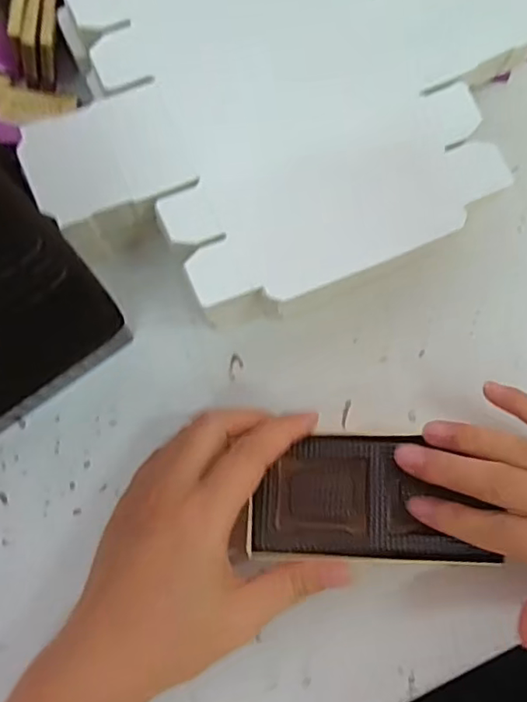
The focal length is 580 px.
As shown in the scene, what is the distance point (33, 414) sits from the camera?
30.0 centimetres

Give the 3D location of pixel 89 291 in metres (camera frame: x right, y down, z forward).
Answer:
(-0.071, -0.023, 0.266)

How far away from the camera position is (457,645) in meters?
0.255

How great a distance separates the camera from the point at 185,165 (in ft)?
0.943

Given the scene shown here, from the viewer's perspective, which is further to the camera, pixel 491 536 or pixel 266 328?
pixel 266 328

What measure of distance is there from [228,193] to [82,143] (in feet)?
0.230

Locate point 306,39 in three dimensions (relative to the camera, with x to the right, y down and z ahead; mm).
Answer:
(25, -146, 297)

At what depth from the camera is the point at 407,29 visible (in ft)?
0.958

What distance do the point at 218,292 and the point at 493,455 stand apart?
0.140 meters

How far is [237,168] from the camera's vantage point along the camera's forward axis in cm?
28.6

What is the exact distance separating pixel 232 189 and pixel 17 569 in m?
0.205

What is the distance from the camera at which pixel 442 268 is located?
1.000ft

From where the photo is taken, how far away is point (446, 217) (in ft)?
0.890

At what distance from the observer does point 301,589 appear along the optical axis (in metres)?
0.237

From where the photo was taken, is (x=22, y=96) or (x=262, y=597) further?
(x=22, y=96)

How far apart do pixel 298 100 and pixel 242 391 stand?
0.468 feet

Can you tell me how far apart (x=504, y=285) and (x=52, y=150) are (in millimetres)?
229

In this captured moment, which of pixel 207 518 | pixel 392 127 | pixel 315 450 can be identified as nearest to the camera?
pixel 207 518

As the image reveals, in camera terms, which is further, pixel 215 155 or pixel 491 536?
pixel 215 155

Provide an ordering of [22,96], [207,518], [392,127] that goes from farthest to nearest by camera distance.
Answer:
[22,96], [392,127], [207,518]

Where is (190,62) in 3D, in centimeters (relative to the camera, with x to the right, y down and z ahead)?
(-3.0, -13.2, 29.7)

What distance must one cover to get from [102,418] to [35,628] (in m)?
0.102

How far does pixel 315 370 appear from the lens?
298mm
